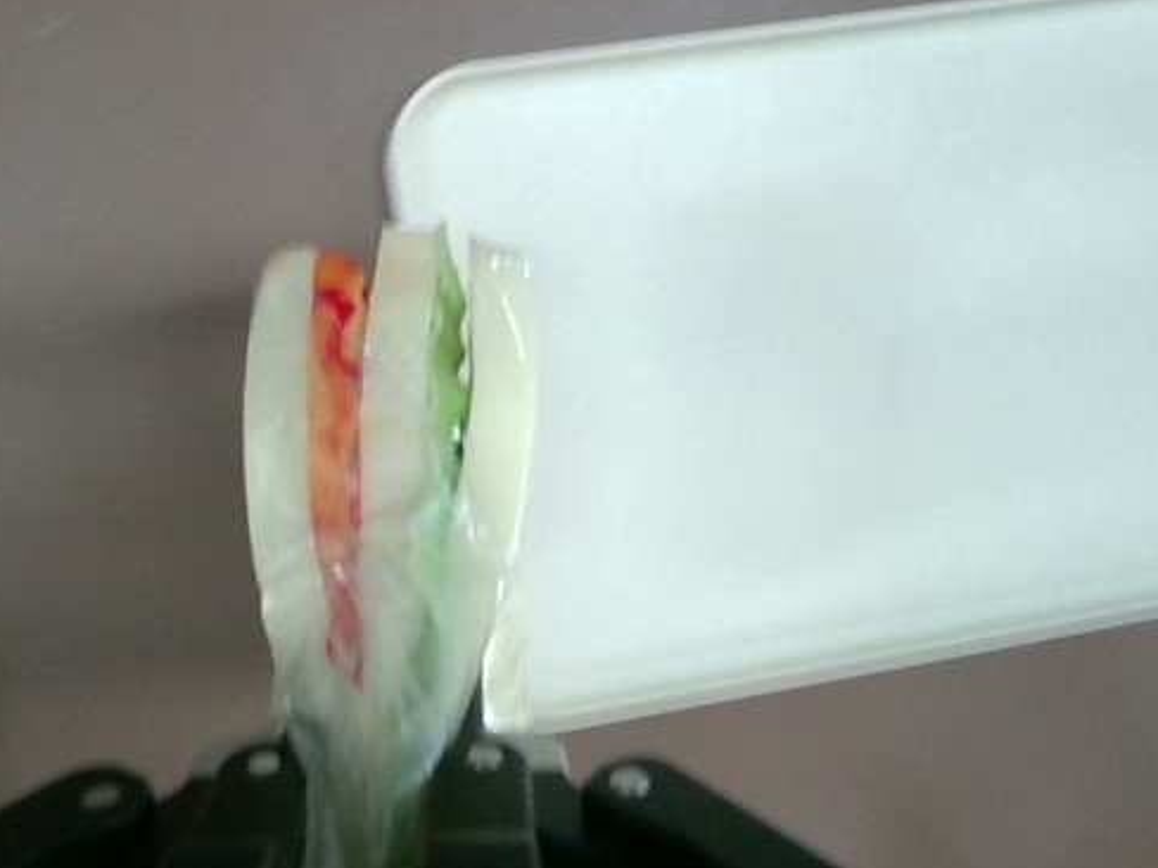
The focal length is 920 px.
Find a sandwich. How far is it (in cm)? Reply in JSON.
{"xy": [383, 482], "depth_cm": 15.2}
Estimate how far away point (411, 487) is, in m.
0.151
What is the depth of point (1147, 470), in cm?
40.8
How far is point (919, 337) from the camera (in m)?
0.386
